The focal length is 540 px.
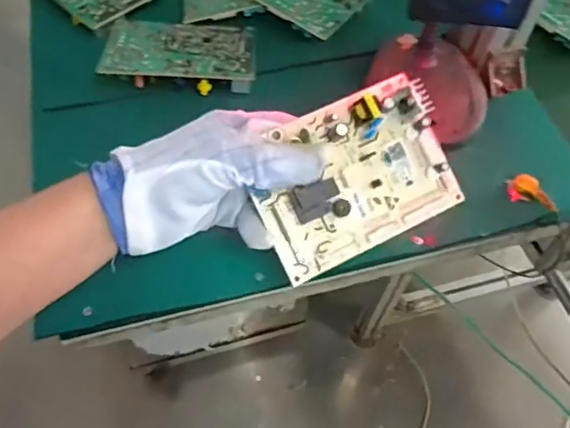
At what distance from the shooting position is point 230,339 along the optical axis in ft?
3.428

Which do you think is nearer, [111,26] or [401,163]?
[401,163]

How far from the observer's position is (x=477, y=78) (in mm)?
496

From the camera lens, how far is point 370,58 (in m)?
0.517

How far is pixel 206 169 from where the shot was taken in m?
0.319

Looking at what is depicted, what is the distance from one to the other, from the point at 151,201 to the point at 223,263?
3.75 inches

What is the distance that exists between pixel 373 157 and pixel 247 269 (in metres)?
0.121

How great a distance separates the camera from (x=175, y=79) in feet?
1.583

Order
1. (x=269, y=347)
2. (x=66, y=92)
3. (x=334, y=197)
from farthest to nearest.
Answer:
(x=269, y=347)
(x=66, y=92)
(x=334, y=197)

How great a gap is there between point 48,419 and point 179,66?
852 mm

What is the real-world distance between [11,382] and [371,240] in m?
0.893

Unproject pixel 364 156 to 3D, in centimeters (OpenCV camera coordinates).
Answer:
(5.4, -4.0, 37.4)

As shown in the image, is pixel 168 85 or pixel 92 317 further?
pixel 168 85

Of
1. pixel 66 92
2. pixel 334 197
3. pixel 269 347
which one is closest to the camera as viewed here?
pixel 334 197

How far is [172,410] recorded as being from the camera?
1.131m

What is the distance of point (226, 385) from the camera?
1.137 m

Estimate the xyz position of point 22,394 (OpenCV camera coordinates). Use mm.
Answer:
(-500, 342, 1009)

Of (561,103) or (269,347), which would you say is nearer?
(561,103)

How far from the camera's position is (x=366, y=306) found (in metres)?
1.078

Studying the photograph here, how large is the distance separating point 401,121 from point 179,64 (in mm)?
214

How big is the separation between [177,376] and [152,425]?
0.136 metres

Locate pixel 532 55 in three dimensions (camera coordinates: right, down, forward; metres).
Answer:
(0.241, -0.156, 0.539)

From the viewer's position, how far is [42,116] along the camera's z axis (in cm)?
46.0
